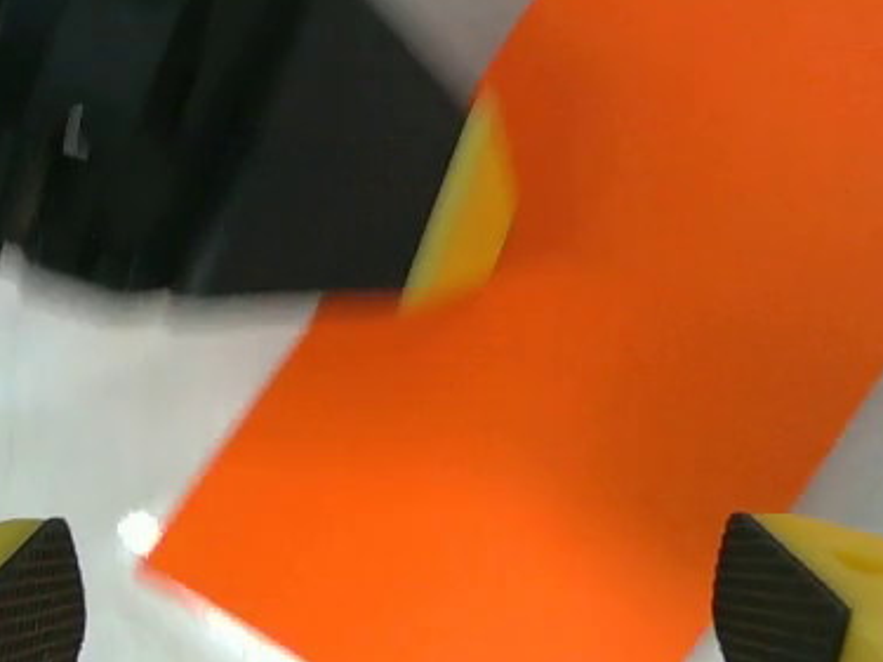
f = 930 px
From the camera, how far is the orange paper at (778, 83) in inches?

Relative to the camera, the orange paper at (778, 83) sits at a depth of 7.4 in.

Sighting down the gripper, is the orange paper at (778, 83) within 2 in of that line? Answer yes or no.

No.

